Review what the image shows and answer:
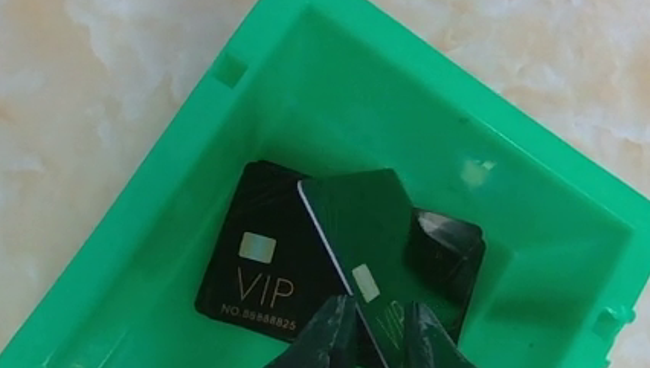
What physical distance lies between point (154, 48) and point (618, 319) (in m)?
0.17

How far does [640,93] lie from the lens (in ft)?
0.84

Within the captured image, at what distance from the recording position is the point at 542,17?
25.7 cm

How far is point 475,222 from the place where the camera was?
230mm

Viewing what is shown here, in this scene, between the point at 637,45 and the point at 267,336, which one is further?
the point at 637,45

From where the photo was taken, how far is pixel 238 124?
0.18m

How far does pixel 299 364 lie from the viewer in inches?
4.04

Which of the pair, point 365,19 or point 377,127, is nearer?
point 365,19

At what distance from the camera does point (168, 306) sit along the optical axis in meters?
0.22

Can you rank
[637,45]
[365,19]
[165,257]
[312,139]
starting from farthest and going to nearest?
[637,45] > [312,139] > [165,257] > [365,19]

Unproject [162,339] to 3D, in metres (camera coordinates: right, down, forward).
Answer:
(-0.053, 0.052, 0.219)

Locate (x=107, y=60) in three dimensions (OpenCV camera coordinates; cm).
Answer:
(-7.4, -4.2, 23.6)

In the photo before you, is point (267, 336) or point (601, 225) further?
point (267, 336)

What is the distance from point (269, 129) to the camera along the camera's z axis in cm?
23.1

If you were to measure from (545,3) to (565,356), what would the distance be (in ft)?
0.51

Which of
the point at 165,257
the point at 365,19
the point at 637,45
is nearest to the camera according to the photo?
the point at 365,19

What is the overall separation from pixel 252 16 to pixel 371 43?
29 mm

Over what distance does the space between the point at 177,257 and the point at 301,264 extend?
40 millimetres

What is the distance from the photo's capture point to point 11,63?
232 mm

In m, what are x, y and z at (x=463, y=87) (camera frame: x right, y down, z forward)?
(0.035, -0.024, 0.164)

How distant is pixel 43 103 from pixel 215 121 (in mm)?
102

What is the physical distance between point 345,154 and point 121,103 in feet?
0.26

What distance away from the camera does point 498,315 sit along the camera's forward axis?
21.4 cm
